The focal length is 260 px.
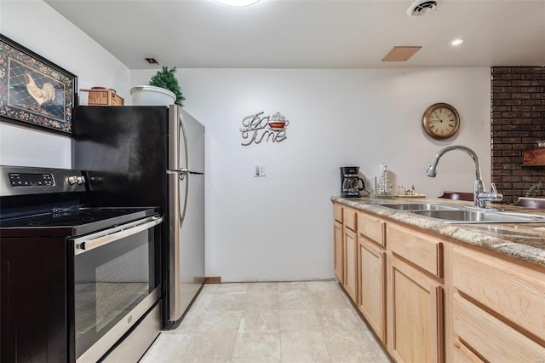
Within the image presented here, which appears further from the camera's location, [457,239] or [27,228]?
[27,228]

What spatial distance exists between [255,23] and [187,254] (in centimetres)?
183

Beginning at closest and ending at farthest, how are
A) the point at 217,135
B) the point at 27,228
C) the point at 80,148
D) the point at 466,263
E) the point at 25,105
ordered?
1. the point at 466,263
2. the point at 27,228
3. the point at 25,105
4. the point at 80,148
5. the point at 217,135

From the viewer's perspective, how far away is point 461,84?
8.94 ft

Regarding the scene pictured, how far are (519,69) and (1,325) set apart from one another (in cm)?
436

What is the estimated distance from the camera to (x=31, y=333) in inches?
40.1

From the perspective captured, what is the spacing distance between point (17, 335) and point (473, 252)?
5.55 ft

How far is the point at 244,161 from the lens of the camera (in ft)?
8.79

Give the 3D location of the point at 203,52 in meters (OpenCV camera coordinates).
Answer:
(-0.63, -1.16, 2.34)

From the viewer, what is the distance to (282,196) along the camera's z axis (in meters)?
2.69

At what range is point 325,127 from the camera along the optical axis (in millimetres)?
2717

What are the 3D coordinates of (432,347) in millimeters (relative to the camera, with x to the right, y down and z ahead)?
(643, 667, 1044)

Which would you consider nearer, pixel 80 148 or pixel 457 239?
pixel 457 239

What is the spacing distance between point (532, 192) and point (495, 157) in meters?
0.49

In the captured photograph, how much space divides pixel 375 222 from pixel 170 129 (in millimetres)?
1505

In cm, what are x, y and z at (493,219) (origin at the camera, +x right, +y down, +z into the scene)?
(111, 19, 130)

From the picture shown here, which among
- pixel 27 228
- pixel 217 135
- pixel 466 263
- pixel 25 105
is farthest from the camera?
pixel 217 135

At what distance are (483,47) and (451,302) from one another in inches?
96.3

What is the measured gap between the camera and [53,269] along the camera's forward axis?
3.36 feet

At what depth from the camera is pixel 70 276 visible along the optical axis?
1037 mm

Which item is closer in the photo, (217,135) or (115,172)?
(115,172)

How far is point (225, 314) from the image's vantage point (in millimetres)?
2041

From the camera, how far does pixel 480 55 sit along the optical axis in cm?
247
